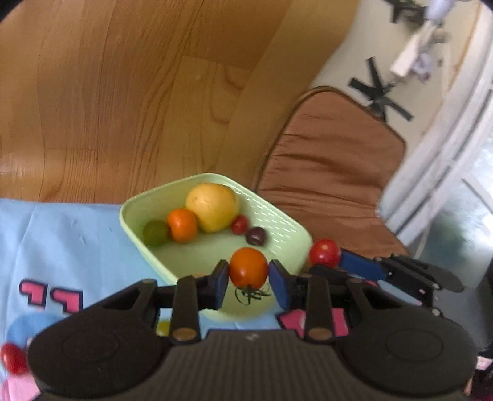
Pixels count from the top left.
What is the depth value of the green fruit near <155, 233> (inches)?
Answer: Around 9.1 inches.
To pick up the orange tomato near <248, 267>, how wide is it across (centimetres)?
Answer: About 2.5 centimetres across.
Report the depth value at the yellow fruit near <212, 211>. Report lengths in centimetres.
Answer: Roughly 25.9 centimetres from the viewpoint.
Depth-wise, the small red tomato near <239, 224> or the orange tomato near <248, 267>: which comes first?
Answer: The orange tomato sits closer.
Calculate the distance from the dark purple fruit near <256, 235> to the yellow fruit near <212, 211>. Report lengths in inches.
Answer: Close to 2.7 inches.
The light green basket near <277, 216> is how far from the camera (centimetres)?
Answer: I'd say 30.0 centimetres.
